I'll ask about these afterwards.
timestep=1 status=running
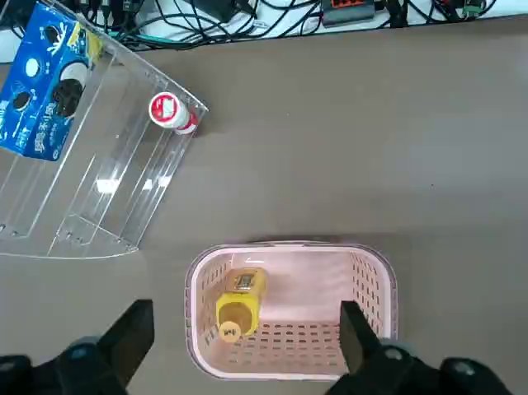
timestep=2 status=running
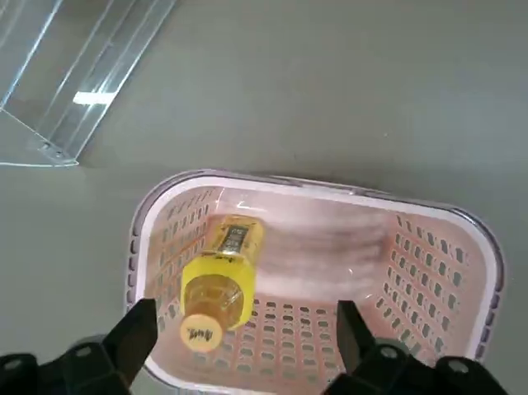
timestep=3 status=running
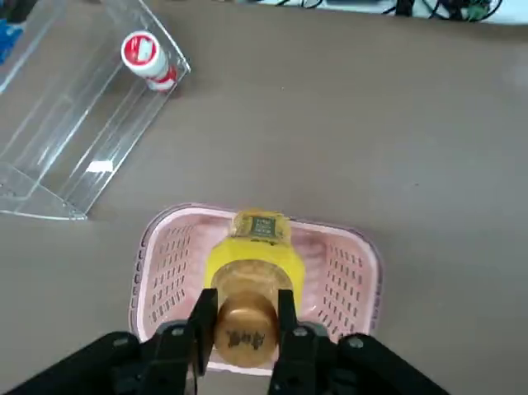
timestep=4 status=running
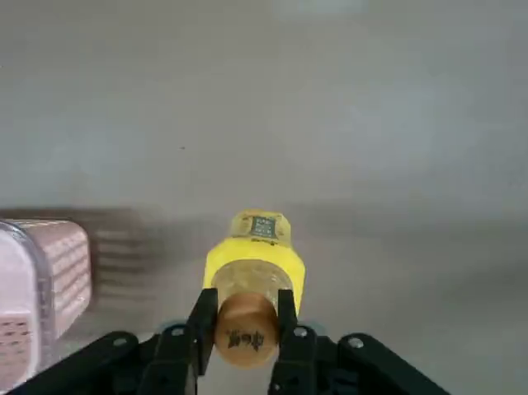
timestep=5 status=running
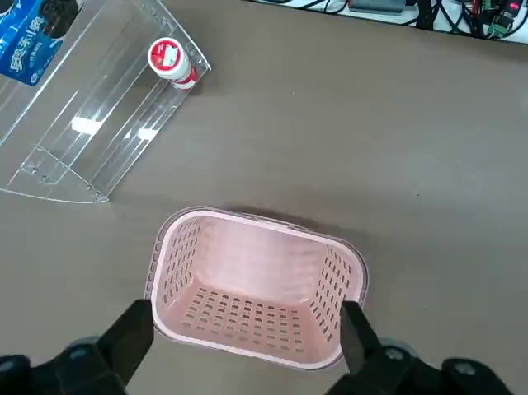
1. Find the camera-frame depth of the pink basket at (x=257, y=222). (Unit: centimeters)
Approximately 44.1 cm
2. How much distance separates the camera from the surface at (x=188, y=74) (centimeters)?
Approximately 50.8 cm
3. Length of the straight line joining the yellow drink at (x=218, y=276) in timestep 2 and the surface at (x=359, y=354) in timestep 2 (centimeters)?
Approximately 16.1 cm
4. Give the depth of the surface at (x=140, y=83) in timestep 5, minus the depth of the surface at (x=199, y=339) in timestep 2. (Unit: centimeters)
36.4 cm
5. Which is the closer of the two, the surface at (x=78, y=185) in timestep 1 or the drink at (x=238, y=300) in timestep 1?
The drink at (x=238, y=300) in timestep 1
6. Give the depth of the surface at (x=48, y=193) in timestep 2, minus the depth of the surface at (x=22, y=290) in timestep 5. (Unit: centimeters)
-19.2 cm
